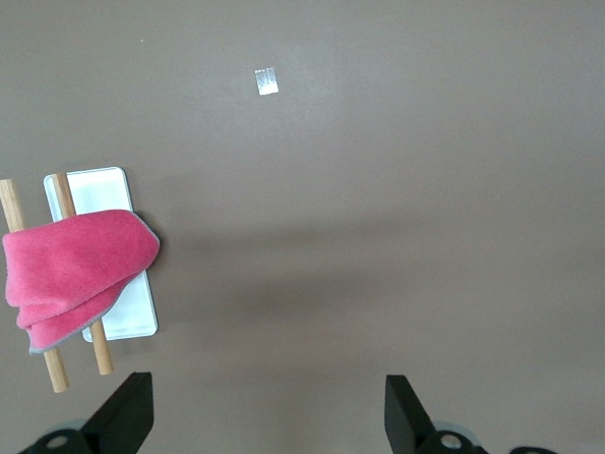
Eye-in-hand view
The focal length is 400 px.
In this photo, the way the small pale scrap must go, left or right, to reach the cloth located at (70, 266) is left.
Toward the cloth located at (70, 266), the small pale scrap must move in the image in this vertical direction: down.
